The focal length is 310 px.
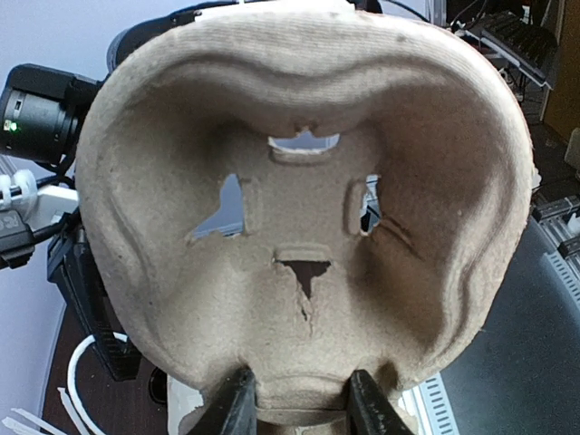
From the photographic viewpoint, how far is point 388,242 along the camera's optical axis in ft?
0.321

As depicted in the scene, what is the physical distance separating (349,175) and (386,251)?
28 mm

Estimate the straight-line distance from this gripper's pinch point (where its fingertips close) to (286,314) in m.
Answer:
0.025

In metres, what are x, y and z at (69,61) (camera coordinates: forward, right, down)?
(0.420, -0.448, -0.324)

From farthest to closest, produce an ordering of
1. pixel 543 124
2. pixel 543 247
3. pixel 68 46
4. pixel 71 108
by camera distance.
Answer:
pixel 543 124
pixel 543 247
pixel 68 46
pixel 71 108

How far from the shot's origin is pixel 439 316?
7.7 cm

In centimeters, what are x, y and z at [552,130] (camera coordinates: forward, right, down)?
(204.6, 235.0, -88.5)

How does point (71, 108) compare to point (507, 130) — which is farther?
point (71, 108)

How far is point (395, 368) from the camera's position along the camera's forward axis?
0.086m

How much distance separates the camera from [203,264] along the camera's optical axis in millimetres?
94

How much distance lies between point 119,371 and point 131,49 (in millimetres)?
209

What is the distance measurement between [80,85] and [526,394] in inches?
26.25

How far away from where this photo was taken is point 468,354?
1.382ft

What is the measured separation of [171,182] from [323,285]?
0.061 meters

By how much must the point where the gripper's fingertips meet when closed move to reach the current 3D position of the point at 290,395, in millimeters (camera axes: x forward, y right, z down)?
(-8, -3, 0)

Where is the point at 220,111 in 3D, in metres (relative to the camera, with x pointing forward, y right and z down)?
(0.065, -0.018, -0.026)

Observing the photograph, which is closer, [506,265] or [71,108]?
[506,265]

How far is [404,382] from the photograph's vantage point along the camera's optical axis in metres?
0.084

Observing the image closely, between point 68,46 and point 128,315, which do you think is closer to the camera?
point 128,315

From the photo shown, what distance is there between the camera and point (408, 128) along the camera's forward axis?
7.1cm

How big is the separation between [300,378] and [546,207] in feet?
2.511

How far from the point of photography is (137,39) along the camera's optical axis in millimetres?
163

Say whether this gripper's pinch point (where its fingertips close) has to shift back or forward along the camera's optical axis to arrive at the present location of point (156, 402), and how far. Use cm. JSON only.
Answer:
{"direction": "forward", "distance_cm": 32.9}

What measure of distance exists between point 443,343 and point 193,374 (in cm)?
7.5

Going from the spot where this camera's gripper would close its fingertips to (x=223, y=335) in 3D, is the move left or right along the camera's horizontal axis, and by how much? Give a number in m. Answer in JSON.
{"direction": "left", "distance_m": 0.025}

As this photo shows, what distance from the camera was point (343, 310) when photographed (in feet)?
0.329

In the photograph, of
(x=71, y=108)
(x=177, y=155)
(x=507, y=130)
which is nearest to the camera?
(x=507, y=130)
